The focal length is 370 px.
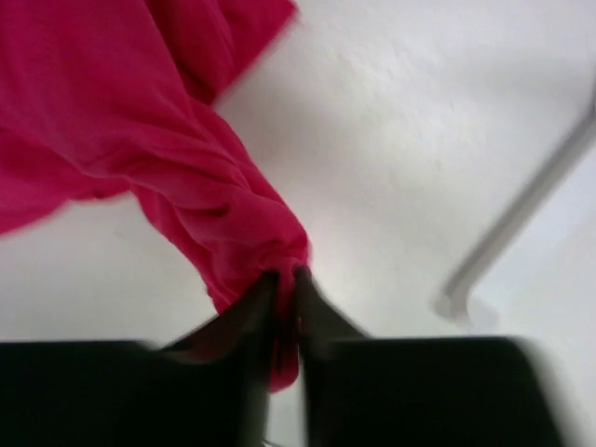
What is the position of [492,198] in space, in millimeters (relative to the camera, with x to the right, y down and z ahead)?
(132, -19, 252)

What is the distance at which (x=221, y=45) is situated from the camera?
191 mm

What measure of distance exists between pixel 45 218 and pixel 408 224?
23.3cm

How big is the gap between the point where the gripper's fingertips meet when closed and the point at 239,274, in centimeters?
1.9

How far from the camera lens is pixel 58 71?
0.497 ft

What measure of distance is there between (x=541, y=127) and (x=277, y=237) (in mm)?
204

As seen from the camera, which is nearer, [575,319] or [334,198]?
[334,198]

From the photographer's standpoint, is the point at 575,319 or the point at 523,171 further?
the point at 575,319

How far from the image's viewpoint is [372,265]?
0.852 ft

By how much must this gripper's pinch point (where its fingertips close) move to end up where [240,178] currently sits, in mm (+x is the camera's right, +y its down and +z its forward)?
(-21, -40, 14)

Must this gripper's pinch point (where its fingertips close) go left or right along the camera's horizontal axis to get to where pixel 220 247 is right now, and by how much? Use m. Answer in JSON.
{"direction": "left", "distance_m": 0.028}

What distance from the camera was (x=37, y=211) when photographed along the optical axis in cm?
21.3

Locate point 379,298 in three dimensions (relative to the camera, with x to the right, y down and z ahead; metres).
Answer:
(0.058, 0.053, 0.268)

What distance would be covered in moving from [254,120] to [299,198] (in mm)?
56

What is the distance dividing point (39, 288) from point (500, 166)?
32.0 centimetres

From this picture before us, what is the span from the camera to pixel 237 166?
0.17 m

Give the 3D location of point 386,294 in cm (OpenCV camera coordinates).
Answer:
(6.3, 5.0, 26.8)

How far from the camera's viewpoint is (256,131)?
0.739ft

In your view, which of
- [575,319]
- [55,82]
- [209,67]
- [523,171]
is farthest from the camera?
[575,319]

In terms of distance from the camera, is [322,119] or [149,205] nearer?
[149,205]

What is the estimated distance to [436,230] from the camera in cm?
25.5

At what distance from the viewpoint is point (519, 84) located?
0.23 meters

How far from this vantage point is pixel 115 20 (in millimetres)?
154

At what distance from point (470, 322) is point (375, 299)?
6.8cm

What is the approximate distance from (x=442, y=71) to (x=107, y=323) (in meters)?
0.28

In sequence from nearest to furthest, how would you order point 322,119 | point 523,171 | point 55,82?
point 55,82 → point 322,119 → point 523,171

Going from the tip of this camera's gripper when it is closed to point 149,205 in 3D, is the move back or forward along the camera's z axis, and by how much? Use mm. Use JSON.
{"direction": "forward", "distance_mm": 45}
